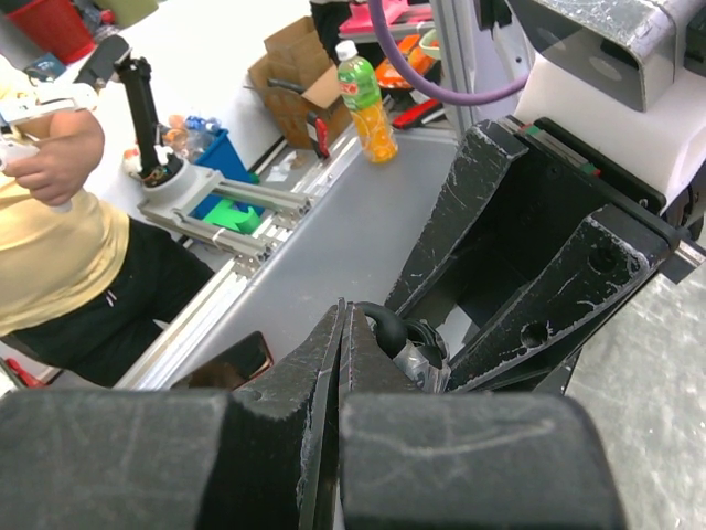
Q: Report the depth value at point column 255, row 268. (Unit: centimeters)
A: Close to 75.5 centimeters.
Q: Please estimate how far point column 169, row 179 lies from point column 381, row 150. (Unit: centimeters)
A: Around 43.6 centimeters, point to point.
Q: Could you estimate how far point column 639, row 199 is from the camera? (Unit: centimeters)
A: The camera is 13.2 centimeters from point column 639, row 199.
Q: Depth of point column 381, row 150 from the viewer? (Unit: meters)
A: The camera is 0.810 meters from point column 381, row 150.
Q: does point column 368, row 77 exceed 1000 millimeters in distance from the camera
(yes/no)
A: No
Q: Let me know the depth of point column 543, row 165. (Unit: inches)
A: Roughly 5.6 inches from the viewpoint.
